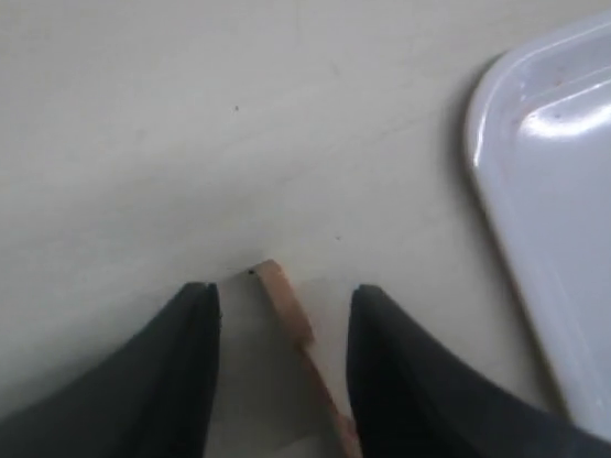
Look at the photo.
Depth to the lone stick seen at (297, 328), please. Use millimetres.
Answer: I'd estimate 147 millimetres.
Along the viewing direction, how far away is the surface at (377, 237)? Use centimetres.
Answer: The camera is 15.8 centimetres from the surface at (377, 237).
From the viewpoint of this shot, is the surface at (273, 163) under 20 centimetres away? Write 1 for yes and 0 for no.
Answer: 1
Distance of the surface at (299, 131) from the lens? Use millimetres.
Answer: That's 156 millimetres.
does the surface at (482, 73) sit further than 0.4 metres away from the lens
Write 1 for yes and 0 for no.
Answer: 0
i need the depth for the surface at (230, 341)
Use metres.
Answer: Estimated at 0.152 metres.
